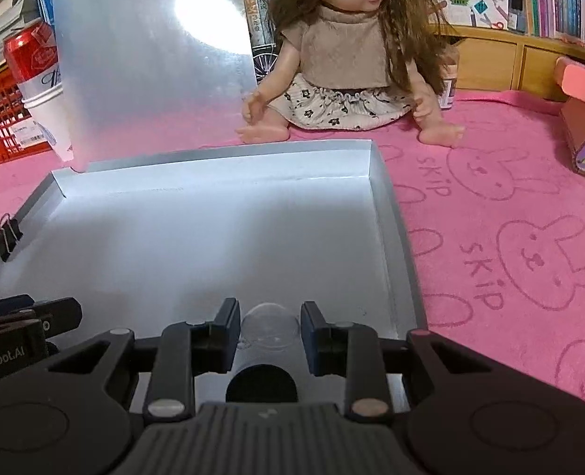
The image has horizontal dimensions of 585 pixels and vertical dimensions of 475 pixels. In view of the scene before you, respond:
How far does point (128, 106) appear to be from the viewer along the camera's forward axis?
1.109ft

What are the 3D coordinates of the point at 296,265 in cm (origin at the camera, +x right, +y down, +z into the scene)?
(0.2, 1.7, 21.4)

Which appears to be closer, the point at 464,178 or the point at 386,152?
the point at 464,178

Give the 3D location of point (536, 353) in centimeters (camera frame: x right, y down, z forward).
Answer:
(13.9, 6.7, 15.4)

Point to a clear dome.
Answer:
[270,324]

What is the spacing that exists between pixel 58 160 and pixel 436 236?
0.447 meters

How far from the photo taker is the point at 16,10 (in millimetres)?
261

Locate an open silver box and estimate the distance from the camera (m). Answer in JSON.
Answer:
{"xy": [395, 226], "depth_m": 0.193}

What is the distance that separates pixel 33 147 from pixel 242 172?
1.261 feet

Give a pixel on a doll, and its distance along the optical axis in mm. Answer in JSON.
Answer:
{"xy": [344, 52], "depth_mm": 300}

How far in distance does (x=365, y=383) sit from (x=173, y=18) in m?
0.387

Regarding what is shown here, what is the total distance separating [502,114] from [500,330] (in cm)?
29.8

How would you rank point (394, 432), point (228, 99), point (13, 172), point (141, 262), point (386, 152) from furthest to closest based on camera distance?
point (13, 172)
point (228, 99)
point (386, 152)
point (141, 262)
point (394, 432)

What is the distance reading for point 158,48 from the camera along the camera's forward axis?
0.320m

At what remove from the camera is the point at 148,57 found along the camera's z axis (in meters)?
0.323

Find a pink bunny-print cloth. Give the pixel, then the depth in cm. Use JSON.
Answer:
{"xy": [531, 254], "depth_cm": 20.4}

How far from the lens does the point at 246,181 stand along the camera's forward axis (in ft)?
0.901

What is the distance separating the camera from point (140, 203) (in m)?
0.271

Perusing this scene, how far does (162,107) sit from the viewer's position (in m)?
0.343

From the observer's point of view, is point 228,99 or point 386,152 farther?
point 228,99

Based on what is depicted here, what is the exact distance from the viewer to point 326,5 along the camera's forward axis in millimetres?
272
